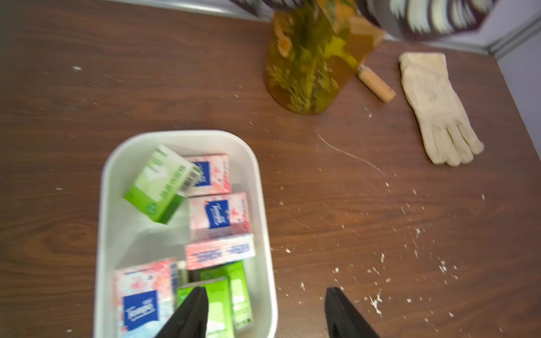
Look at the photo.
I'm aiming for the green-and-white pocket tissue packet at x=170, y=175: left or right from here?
left
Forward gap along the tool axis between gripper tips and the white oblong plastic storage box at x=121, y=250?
9.0 centimetres
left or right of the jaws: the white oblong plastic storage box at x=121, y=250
left
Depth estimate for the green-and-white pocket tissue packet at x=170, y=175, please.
21.4 centimetres
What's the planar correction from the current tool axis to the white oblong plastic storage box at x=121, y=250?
left 16.1 centimetres, then down 6.4 centimetres
